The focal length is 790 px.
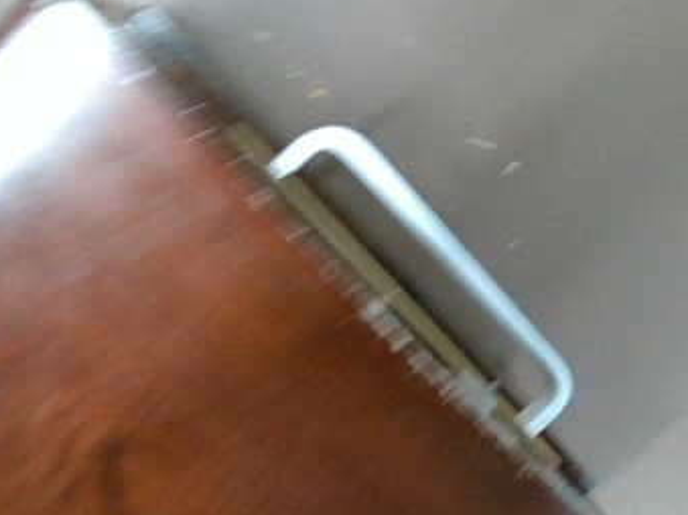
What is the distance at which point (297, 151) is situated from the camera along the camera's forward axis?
0.308 metres

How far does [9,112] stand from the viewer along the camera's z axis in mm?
240

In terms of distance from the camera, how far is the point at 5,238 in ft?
0.815

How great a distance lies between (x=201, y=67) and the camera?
0.443 m

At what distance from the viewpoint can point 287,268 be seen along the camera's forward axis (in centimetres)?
26.1

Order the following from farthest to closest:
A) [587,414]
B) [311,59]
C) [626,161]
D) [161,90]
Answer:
[587,414] > [626,161] > [311,59] > [161,90]

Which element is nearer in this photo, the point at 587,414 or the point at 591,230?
the point at 591,230

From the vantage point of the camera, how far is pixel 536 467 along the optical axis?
0.294 metres

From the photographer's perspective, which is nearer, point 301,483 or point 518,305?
point 301,483

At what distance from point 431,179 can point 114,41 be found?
0.262 meters

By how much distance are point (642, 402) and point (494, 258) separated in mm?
151

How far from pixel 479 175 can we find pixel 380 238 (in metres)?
0.070

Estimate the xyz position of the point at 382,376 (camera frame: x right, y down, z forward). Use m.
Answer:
(0.013, 0.042, 0.274)

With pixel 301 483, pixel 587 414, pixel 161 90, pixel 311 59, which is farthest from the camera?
pixel 587 414

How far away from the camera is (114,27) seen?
9.55 inches

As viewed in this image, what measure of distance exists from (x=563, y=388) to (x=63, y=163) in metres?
0.233

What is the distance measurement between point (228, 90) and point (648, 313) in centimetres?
30.0

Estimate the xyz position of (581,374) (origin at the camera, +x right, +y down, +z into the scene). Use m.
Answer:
(0.157, 0.077, 0.516)

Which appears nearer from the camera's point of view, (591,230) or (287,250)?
(287,250)

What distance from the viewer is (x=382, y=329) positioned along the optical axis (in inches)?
10.65

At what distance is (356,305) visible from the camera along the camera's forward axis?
0.267 m

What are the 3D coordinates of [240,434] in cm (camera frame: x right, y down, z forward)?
(-3.6, 6.2, 27.3)

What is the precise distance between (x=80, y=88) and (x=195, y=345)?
0.293ft
